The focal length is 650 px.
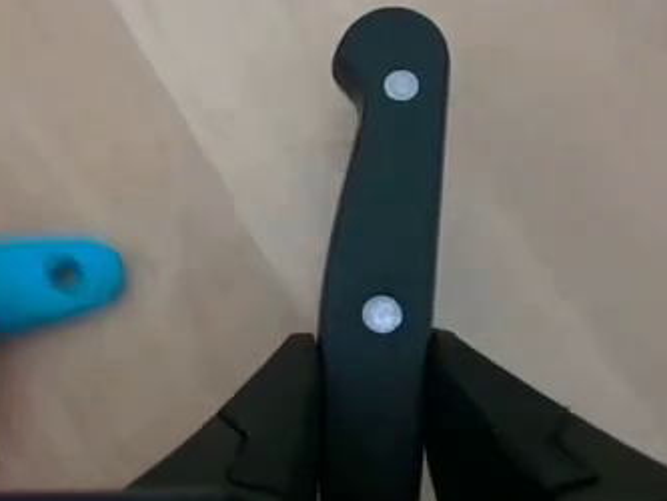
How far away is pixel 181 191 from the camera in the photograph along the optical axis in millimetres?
134

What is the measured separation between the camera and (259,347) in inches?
5.01

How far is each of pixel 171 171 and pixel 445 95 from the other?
0.196 feet

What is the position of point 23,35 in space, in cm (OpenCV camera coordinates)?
(-7.0, -4.8, 14.1)

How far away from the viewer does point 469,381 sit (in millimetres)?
85

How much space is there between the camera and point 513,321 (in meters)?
0.131

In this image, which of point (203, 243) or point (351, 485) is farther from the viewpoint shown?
point (203, 243)

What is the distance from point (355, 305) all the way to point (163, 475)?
4.3 centimetres

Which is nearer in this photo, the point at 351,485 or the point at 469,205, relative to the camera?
the point at 351,485

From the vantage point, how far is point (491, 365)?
3.59 inches

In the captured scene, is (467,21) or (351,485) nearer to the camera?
(351,485)

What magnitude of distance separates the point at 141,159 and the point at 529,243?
83 millimetres

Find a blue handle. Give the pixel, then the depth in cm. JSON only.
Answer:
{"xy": [39, 277], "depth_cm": 12.0}

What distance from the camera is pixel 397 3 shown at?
0.148 meters

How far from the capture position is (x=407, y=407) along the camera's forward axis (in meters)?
0.093

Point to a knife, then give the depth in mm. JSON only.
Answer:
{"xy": [387, 265], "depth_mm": 99}

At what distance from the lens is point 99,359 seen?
0.125 meters

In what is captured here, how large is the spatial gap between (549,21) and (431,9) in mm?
27

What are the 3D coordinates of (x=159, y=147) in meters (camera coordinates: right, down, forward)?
(-0.037, -0.022, 0.136)
